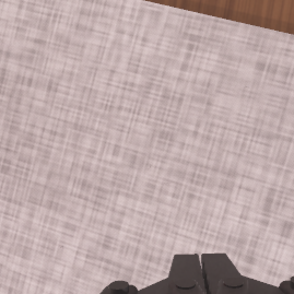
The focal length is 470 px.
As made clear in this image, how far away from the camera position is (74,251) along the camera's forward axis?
212 millimetres

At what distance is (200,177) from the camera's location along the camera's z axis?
20.0 cm

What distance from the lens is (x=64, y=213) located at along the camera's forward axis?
8.41 inches

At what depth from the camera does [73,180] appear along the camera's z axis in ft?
0.699

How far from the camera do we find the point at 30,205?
0.217 meters

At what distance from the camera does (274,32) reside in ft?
0.643

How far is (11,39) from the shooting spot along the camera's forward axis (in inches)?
8.78

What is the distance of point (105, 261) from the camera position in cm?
20.8
